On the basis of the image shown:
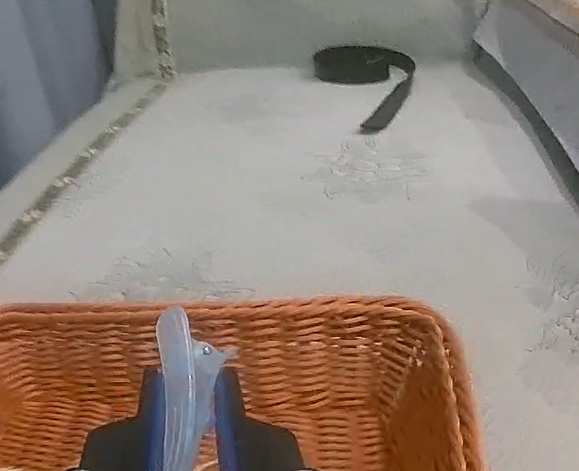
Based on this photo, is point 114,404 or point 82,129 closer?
point 114,404

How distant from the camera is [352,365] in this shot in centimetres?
26.9

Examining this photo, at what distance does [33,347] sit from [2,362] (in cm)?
2.3

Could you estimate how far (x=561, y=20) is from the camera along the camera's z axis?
0.586 m

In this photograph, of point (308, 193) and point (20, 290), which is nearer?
point (20, 290)

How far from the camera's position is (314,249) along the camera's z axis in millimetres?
419

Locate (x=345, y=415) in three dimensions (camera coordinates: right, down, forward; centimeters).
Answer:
(3.3, 9.7, 26.6)

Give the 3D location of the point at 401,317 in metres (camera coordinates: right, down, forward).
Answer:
(0.059, 0.041, 0.255)

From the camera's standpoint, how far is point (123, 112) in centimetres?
80.7

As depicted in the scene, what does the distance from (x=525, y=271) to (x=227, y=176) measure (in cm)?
32.0

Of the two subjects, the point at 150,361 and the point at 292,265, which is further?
the point at 292,265

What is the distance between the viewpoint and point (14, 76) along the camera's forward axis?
0.697 meters

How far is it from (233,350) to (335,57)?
72.7cm

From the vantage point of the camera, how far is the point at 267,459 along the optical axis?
86mm

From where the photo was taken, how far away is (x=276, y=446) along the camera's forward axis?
0.297 ft

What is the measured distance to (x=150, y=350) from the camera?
10.84 inches

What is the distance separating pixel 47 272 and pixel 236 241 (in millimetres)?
174
